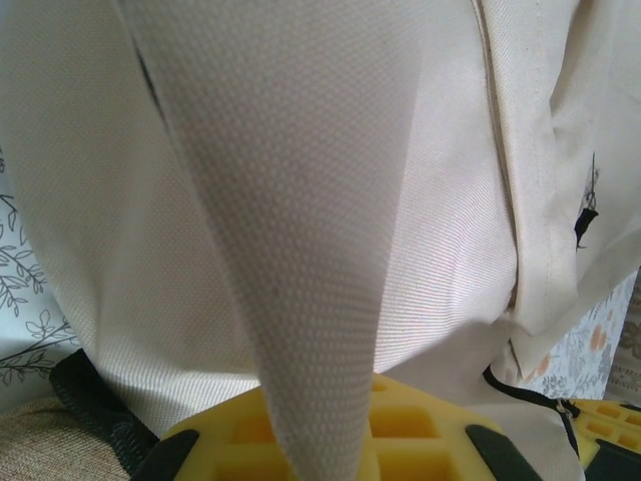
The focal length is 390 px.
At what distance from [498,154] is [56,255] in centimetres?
18.0

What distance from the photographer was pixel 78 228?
0.113m

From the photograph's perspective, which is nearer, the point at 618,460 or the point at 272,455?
the point at 272,455

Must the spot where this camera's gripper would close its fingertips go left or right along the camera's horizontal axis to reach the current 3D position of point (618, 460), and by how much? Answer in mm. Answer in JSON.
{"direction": "right", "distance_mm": 136}

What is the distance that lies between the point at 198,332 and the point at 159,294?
0.015m

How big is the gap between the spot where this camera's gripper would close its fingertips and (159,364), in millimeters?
50

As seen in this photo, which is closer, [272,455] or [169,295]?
[272,455]

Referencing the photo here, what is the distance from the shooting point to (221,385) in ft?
0.379

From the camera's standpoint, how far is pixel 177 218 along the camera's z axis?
112mm

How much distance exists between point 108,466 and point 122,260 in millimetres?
65

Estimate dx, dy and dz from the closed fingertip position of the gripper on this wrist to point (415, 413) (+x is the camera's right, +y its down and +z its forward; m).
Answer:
(0.015, -0.003, -0.024)

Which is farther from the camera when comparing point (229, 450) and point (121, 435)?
point (121, 435)

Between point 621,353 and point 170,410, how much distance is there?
2.621 feet

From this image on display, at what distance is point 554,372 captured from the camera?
46.1cm

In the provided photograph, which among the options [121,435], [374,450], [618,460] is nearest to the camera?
[374,450]

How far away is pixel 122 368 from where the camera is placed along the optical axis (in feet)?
0.354

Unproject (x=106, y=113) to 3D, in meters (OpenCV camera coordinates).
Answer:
(-0.064, -0.037, 0.113)

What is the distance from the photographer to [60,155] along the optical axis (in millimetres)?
112

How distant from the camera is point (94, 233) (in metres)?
0.113

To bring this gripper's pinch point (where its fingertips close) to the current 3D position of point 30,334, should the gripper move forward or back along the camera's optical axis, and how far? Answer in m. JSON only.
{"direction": "forward", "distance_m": 0.034}

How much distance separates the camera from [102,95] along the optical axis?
0.113m

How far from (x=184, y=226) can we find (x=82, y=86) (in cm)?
5.0

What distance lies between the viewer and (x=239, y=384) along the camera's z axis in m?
0.118

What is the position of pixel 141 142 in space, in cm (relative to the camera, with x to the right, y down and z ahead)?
(-5.3, -2.9, 11.3)

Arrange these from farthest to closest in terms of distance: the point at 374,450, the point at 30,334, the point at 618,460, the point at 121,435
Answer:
the point at 618,460, the point at 30,334, the point at 121,435, the point at 374,450

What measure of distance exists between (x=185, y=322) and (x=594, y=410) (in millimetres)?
228

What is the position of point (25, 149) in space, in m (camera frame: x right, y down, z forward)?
(-0.086, -0.026, 0.111)
